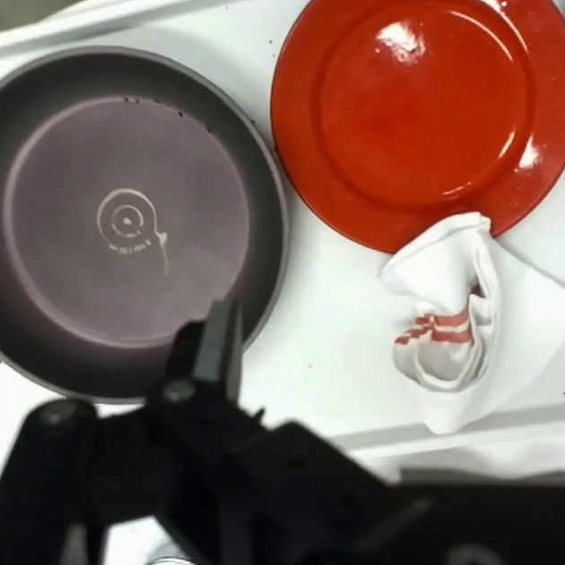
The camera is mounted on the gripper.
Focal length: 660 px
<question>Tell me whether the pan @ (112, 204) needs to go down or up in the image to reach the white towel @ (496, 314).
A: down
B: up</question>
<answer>A</answer>
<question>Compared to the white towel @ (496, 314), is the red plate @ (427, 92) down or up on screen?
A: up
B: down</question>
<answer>A</answer>
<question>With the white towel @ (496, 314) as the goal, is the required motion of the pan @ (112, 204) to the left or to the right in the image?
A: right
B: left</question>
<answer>A</answer>
